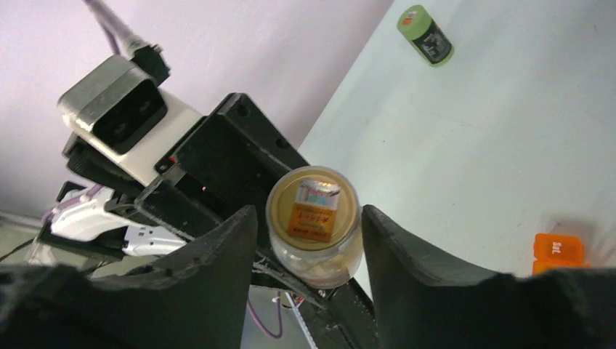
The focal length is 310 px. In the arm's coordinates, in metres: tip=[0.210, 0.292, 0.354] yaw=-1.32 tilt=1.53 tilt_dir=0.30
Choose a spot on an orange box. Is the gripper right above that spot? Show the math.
Orange box: pixel (558, 249)
Going straight down, the gripper lands at: (309, 211)
Error right in the picture ≈ 0.051 m
Error up in the picture ≈ 0.053 m, after correcting for the viewing angle (in raw pixels, the point is below the landing spot)
Picture right, in the arm's axes = (cos(yaw), sin(yaw)) = (cos(-1.32), sin(-1.32)) = (0.248, -0.969)
Picture up, in the arm's axes = (-sin(yaw), cos(yaw)) = (0.969, 0.248)
Move = error right × picture right + error up × picture up = 0.051 × (0.248, -0.969) + 0.053 × (0.969, 0.248) = (0.064, -0.036) m
Target = tip + move = (0.210, 0.292) + (0.064, -0.036) = (0.274, 0.256) m
Length of the move = √(0.064² + (-0.036)²) = 0.073 m
Lined up (within 0.02 m)? 0.073 ≥ 0.02, so no
